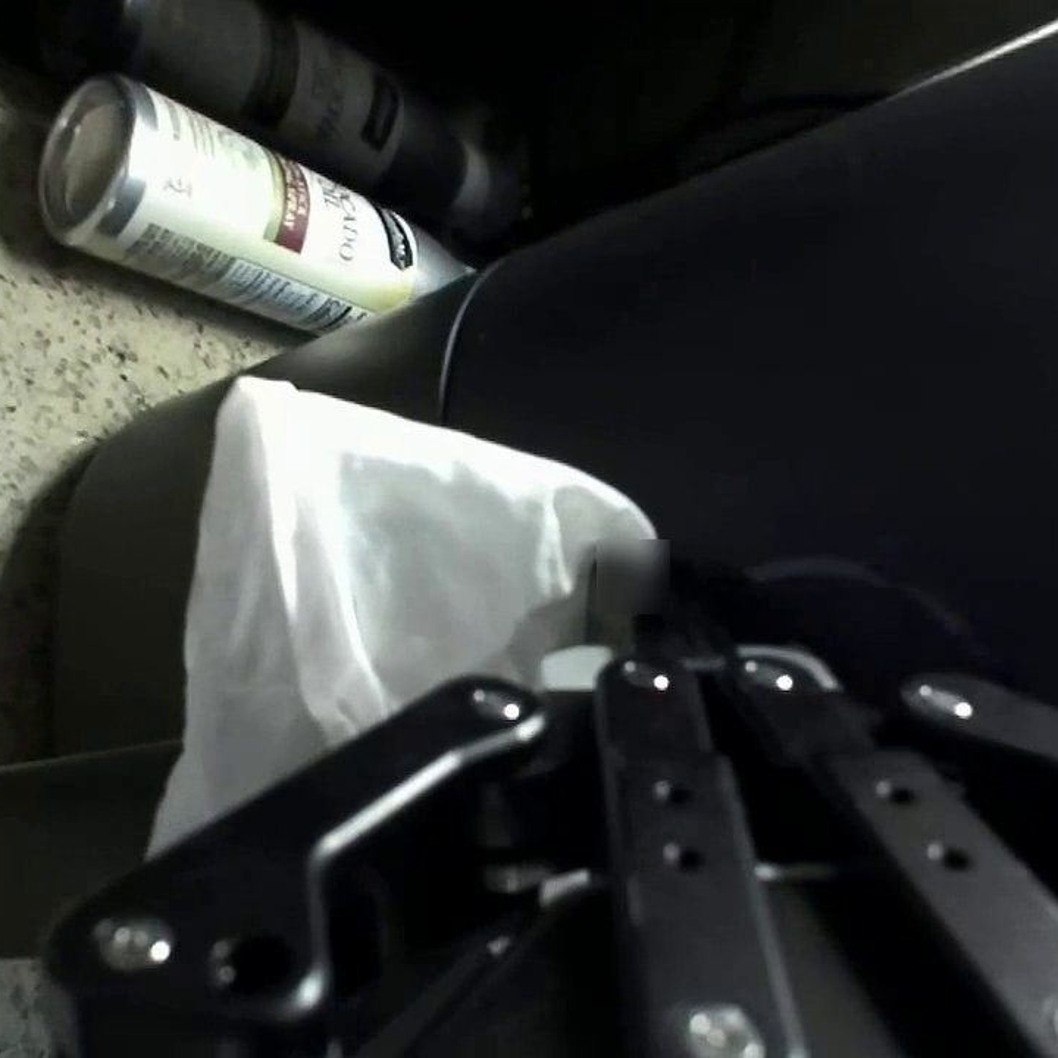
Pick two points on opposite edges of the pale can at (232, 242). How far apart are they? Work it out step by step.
Physical span ≈ 5.2 cm
Opposite edges: (206, 296), (277, 155)
Span in the image = sqrt((277 - 206)^2 + (296 - 155)^2) = 158 px
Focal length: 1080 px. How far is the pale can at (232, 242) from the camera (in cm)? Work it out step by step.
Distance = focal length * physical span / span in the image = 1080 * 5.2 / 158 = 35.5 cm
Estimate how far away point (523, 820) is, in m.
0.119
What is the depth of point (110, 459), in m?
0.300
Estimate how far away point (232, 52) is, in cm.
35.3
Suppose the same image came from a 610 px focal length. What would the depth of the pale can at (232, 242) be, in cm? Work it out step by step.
Distance = focal length * physical span / span in the image = 610 * 5.2 / 158 = 20.1 cm
